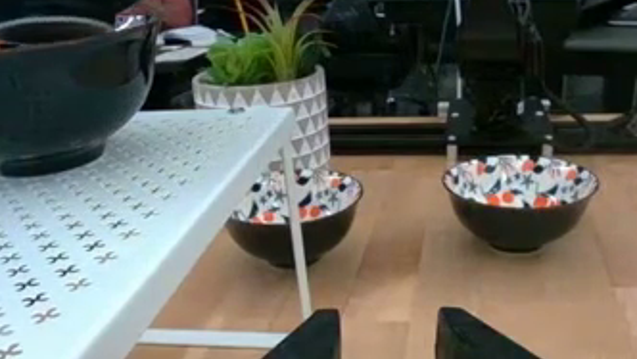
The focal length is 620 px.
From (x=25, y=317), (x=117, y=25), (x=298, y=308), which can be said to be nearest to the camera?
(x=25, y=317)

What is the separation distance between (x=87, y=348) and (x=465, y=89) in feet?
2.03

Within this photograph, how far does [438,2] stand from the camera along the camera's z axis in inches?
46.53

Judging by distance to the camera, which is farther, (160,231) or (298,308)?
(298,308)

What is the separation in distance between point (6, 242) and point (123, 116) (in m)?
0.09

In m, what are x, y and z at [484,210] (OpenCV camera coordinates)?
(0.123, 0.023, 0.457)

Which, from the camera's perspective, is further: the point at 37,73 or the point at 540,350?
the point at 540,350

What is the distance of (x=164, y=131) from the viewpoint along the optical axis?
0.33m

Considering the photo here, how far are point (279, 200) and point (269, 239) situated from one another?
8.1 centimetres

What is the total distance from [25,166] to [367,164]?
18.89 inches

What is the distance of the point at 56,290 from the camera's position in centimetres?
16.8

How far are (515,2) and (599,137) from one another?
187mm

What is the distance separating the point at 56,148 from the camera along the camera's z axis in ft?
0.88

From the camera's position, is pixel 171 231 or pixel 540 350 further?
pixel 540 350

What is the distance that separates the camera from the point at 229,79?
598mm

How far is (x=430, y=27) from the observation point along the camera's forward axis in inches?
47.63

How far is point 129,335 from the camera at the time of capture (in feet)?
0.52

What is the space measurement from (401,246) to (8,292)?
377 mm

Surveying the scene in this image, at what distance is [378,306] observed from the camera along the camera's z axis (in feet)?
1.41

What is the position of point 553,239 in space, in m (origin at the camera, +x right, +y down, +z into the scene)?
(0.179, 0.046, 0.465)

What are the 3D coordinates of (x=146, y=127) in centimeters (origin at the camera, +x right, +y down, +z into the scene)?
(-9.2, -2.7, 33.9)

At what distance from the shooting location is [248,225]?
46.0cm

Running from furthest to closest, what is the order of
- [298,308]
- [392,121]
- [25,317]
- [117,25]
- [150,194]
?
[392,121], [298,308], [117,25], [150,194], [25,317]
